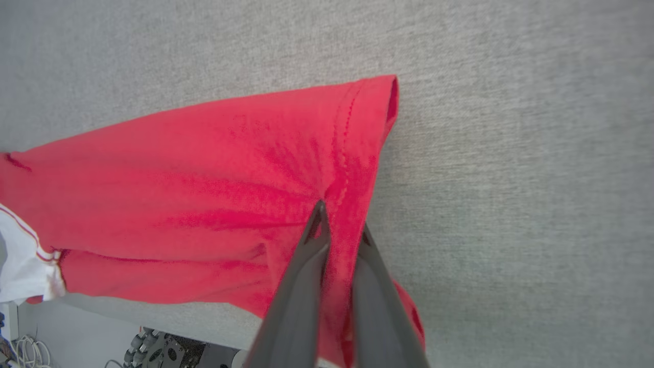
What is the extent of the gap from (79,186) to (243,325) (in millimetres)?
161

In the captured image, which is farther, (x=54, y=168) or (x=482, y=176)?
(x=54, y=168)

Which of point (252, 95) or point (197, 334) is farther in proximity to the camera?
point (197, 334)

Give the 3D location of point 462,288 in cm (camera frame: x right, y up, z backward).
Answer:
(6.2, -4.8, -11.3)

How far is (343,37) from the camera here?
0.119 metres

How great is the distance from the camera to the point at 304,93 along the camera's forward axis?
4.57 inches

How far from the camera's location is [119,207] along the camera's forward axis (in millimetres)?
174

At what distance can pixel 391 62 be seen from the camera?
0.369 ft

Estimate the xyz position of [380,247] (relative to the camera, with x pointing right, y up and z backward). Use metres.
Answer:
(0.027, -0.032, -0.123)

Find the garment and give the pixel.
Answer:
[204,168]

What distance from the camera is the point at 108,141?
0.165 m

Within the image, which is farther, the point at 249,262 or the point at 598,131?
the point at 249,262

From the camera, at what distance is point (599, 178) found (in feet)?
0.299

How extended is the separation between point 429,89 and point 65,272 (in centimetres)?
32.9

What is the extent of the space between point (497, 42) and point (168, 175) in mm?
183

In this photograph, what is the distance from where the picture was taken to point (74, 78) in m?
0.192

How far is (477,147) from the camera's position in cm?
10.4

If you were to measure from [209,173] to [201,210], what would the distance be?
0.025m
